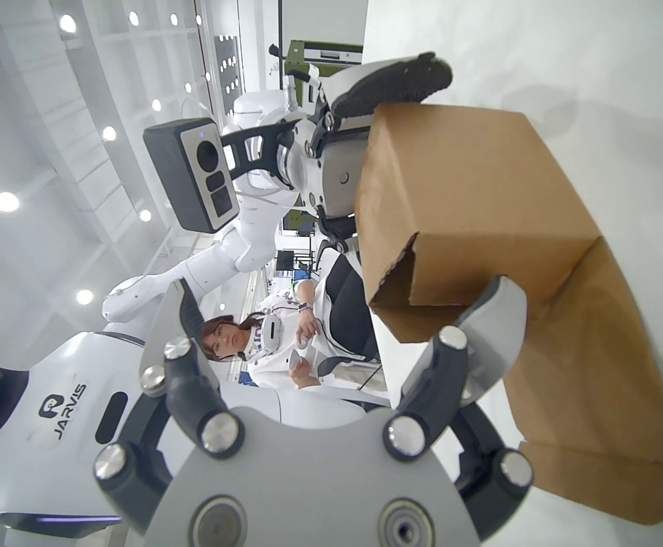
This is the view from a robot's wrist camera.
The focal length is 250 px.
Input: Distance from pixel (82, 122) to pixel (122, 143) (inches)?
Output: 26 inches
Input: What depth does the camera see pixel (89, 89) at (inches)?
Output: 142 inches
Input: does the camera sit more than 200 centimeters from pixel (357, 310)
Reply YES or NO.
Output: NO
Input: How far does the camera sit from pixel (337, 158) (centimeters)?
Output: 17 centimeters
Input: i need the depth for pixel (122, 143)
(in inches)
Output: 166 inches
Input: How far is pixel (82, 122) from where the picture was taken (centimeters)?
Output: 358 centimeters
